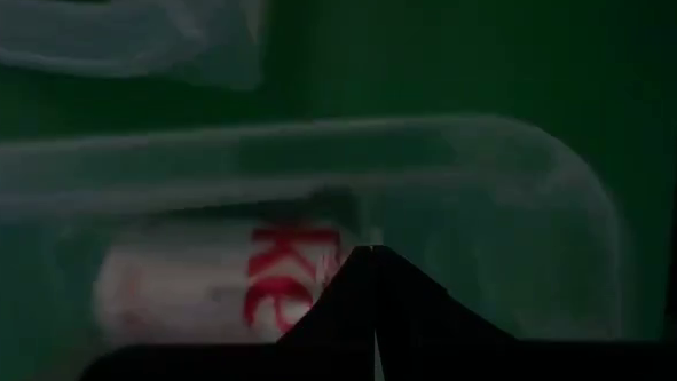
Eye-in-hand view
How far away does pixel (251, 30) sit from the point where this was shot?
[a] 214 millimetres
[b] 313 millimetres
a
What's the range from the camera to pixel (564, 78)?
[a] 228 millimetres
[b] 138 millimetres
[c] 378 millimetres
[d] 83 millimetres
a
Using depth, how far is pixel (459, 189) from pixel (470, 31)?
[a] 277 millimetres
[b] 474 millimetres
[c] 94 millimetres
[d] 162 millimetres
c
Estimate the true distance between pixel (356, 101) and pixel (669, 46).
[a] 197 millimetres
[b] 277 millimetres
a
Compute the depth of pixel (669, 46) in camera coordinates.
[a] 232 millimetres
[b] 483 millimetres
a
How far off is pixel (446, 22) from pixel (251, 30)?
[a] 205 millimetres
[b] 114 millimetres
b
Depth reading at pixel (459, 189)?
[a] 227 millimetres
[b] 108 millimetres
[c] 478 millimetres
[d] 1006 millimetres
a
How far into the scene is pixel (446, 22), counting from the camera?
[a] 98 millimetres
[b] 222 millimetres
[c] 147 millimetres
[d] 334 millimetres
b
